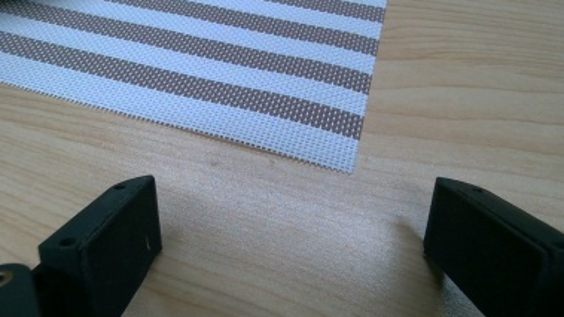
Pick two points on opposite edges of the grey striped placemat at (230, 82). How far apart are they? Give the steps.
True size ≈ 15.0 cm
Endpoints: (5, 82), (369, 82)
Apparent size = 369 - 5 = 364 px
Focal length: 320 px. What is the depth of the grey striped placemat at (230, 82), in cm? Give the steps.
Distance = focal length * true size / apparent size = 320 * 15.0 / 364 = 13.2 cm
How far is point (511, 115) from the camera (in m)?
0.125
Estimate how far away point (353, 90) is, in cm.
13.0
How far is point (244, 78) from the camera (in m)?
0.133
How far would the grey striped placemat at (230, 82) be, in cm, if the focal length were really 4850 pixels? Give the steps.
Distance = focal length * true size / apparent size = 4850 * 15.0 / 364 = 199.9 cm
